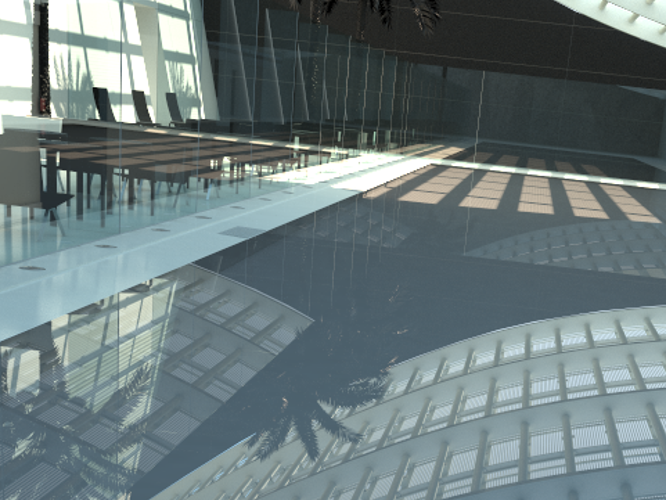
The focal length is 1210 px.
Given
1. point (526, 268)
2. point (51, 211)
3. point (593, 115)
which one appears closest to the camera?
point (51, 211)

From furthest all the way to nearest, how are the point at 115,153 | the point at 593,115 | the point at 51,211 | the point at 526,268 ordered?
the point at 593,115
the point at 526,268
the point at 115,153
the point at 51,211

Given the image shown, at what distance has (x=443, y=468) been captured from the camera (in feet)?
17.6

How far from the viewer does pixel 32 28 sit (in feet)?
33.3

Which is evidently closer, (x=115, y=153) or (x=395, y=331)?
(x=395, y=331)

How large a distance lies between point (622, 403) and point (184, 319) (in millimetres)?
3094

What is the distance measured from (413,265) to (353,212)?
215 inches

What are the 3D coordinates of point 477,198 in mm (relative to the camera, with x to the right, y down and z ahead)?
(2724, -943, 23606)

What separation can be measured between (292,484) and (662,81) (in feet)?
117

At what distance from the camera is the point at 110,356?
279 inches

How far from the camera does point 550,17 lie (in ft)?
128

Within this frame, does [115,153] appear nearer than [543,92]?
Yes

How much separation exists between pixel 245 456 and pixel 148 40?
8378 millimetres

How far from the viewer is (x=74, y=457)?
16.7 ft

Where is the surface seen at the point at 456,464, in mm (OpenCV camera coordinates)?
(554, 952, 5437)

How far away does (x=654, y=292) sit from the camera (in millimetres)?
12239

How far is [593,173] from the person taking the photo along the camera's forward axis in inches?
1490

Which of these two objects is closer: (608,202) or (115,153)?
(115,153)

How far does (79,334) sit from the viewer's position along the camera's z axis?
7.64 m

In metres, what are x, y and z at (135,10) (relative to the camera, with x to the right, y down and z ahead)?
(-1.85, -2.17, 12.57)

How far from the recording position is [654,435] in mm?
6295

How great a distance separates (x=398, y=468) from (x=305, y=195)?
48.0 ft

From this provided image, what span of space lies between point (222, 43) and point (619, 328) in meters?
7.77
